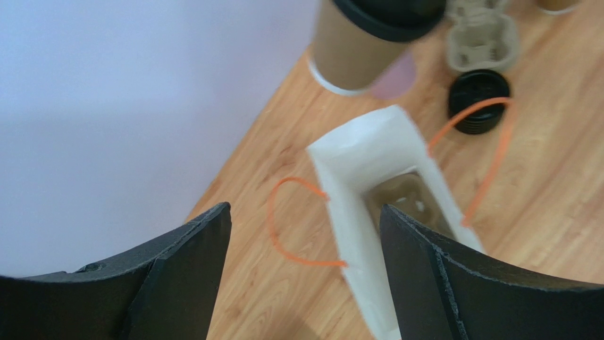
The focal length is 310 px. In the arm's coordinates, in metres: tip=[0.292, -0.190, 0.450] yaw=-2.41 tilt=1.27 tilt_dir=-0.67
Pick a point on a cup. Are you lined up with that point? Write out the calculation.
Cup: pixel (355, 43)
Where the gripper would land if lowered straight down: (425, 265)
Gap right in the picture ≈ 0.023 m (measured parallel to the ground, though from here the point appears left of the landing spot)
Gap up in the picture ≈ 0.112 m
Picture right, in the arm's axes = (cos(yaw), sin(yaw)) = (cos(-2.41), sin(-2.41)) = (-0.744, -0.668)
Picture up, in the arm's axes = (-sin(yaw), cos(yaw)) = (0.668, -0.744)
Move = gap right * picture right + gap up * picture up = 0.023 * (-0.744, -0.668) + 0.112 * (0.668, -0.744) = (0.058, -0.099) m
Target = tip + move = (0.292, -0.190) + (0.058, -0.099) = (0.350, -0.289) m
Length of the move = sqrt(0.058^2 + (-0.099)^2) = 0.115 m
Lined up (within 0.02 m)? 0.115 >= 0.02, so no
